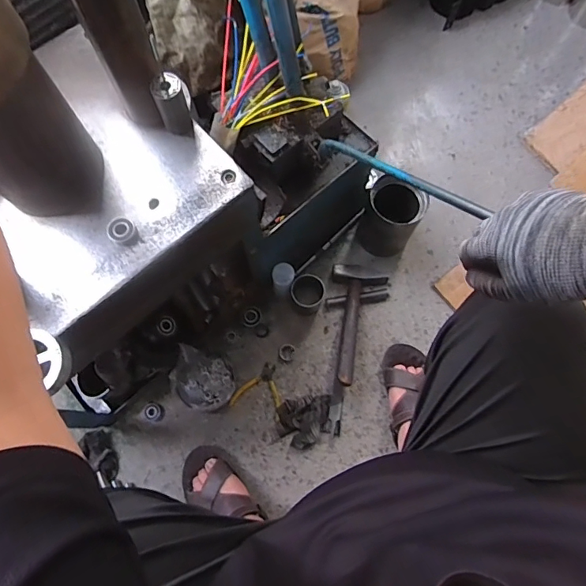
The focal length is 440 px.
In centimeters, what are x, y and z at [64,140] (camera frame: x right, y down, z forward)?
(-26.0, -17.3, 50.1)

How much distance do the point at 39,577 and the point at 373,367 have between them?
32.67 inches

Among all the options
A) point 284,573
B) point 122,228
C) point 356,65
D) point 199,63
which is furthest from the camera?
point 356,65

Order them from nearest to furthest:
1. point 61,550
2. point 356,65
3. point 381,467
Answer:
point 61,550 < point 381,467 < point 356,65

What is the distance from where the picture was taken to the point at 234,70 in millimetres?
685

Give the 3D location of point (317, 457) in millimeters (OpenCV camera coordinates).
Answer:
(49, 336, 898)

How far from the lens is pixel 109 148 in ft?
1.96

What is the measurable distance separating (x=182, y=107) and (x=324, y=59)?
0.61 metres

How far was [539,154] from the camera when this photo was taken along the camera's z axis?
1.11 m

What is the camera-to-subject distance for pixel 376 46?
3.876ft

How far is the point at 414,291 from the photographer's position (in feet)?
3.30

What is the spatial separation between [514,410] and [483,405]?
0.106ft

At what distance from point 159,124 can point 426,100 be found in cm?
82.1

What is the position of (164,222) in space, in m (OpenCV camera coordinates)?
(-0.165, -0.091, 0.566)

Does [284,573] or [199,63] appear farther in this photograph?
[199,63]

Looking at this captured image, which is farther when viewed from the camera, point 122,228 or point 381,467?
point 122,228

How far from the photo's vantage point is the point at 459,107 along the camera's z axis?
115.6 cm

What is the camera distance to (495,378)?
49.4 cm

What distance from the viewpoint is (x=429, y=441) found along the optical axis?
1.793 feet

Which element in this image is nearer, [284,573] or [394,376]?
[284,573]

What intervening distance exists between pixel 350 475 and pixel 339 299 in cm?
53.0

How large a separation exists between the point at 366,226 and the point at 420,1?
745 mm

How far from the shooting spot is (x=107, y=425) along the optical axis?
2.913 feet
